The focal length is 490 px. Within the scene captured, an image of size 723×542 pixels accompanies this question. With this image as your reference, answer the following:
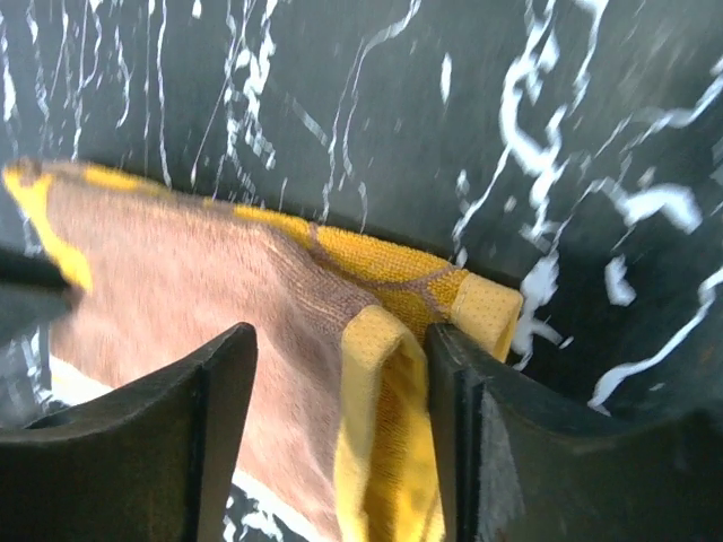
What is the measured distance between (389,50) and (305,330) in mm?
87

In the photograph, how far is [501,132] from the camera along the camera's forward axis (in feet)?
0.417

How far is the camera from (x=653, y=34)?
0.339 ft

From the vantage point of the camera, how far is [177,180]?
0.208m

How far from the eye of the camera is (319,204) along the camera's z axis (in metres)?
0.168

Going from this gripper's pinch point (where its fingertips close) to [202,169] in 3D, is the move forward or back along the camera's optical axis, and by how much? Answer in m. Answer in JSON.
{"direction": "forward", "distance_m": 0.048}

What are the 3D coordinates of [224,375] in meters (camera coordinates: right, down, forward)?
(-0.032, 0.024, 0.113)

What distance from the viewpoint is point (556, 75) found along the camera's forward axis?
0.116m

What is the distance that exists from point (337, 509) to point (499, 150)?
0.414 feet

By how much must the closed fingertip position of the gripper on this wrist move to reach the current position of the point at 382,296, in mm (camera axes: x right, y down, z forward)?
(13, -11, 3)

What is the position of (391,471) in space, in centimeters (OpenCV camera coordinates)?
(1.0, 6.4, 15.5)

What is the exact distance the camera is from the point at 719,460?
34 millimetres

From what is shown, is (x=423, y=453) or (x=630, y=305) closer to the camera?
(x=630, y=305)

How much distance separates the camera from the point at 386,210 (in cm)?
15.3

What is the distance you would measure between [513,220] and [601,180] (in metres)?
0.024

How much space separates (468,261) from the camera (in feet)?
0.466

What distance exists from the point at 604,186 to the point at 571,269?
2.2 centimetres

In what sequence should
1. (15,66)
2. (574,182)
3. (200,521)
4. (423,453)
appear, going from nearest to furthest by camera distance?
(200,521), (574,182), (423,453), (15,66)

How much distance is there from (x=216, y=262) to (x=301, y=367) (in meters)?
0.052

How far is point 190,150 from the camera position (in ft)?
0.652

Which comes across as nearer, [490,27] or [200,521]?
[200,521]

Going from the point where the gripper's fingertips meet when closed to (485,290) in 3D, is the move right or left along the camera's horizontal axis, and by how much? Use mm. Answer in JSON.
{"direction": "right", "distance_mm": 40}

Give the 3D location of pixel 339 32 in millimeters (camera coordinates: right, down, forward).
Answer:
(-7, -71, 146)

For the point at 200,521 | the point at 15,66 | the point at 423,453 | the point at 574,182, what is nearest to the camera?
the point at 200,521

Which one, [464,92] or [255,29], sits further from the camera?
[255,29]

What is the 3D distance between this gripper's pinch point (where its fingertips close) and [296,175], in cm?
5.8

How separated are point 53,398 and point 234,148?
0.948 feet
